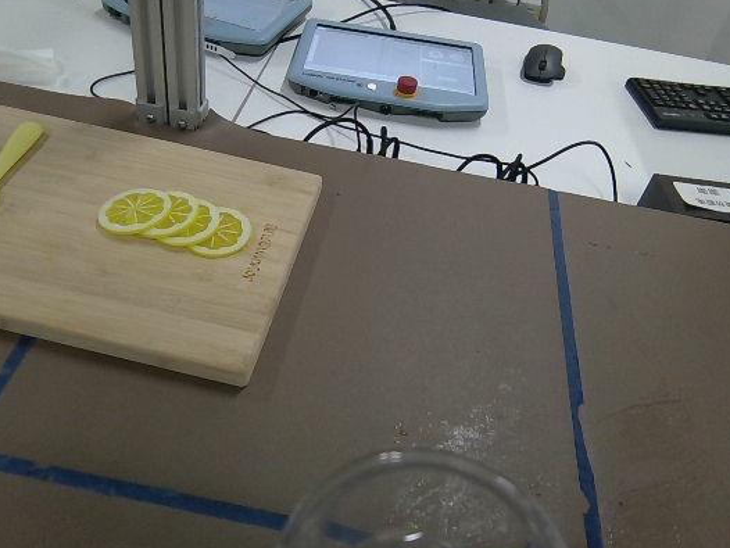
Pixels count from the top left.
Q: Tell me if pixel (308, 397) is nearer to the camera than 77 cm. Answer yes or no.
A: Yes.
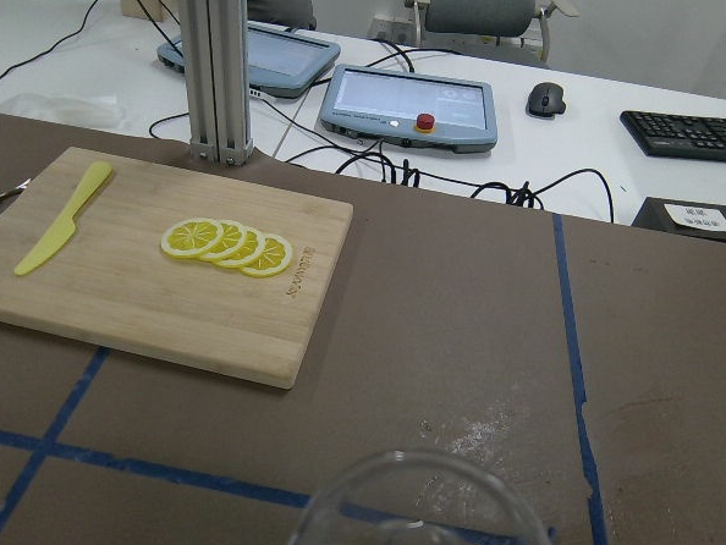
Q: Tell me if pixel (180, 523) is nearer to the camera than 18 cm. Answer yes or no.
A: No.
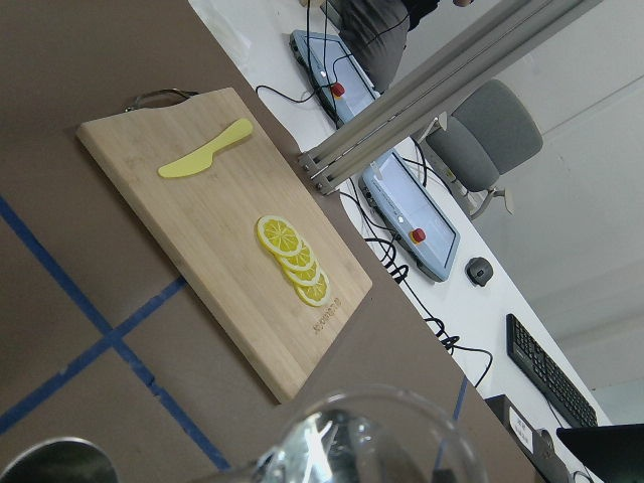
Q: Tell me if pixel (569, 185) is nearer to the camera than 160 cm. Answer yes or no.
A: No.
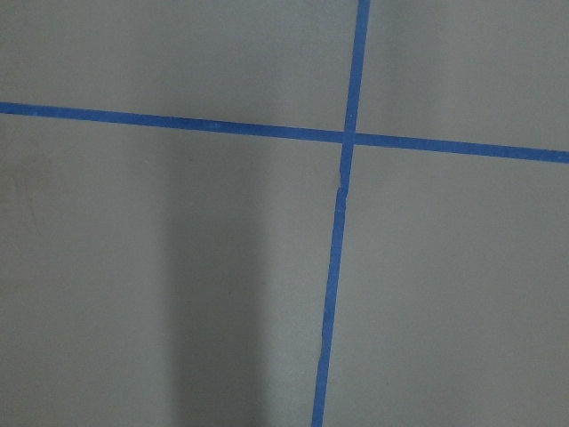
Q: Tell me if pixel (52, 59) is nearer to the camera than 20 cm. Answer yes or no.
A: No.
